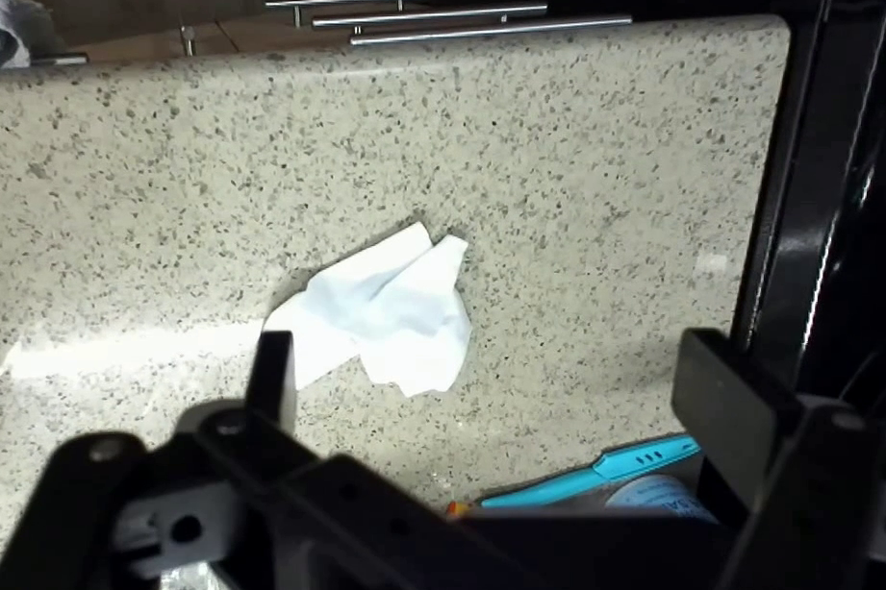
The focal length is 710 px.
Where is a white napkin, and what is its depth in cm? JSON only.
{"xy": [377, 309], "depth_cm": 43.4}
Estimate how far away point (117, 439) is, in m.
0.11
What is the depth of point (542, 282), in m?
0.46
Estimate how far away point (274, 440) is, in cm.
11.3
